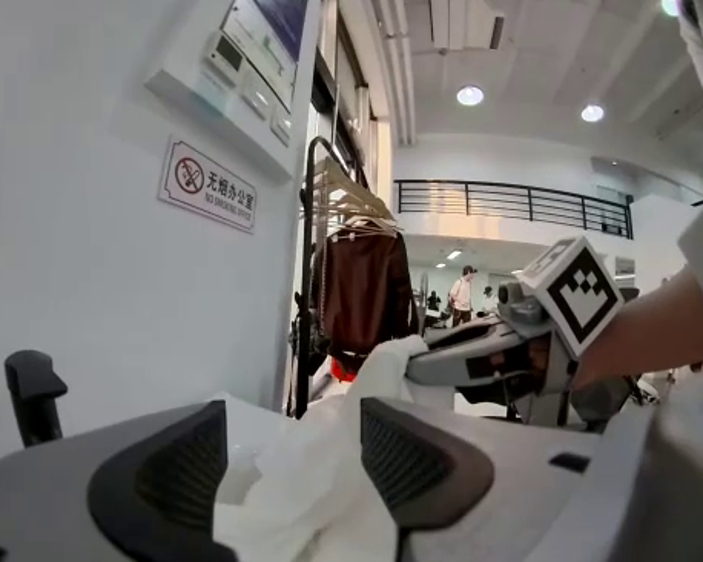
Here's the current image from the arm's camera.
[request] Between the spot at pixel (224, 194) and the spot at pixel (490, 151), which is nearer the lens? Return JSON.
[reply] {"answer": "spot at pixel (224, 194)"}
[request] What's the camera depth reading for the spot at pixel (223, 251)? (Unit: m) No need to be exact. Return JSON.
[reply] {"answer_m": 0.41}
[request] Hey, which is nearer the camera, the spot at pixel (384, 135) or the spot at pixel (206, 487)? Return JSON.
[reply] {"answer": "spot at pixel (206, 487)"}
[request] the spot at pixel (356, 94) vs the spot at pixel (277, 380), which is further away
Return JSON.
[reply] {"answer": "spot at pixel (356, 94)"}
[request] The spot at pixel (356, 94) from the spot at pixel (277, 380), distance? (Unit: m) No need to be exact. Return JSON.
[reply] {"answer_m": 4.40}
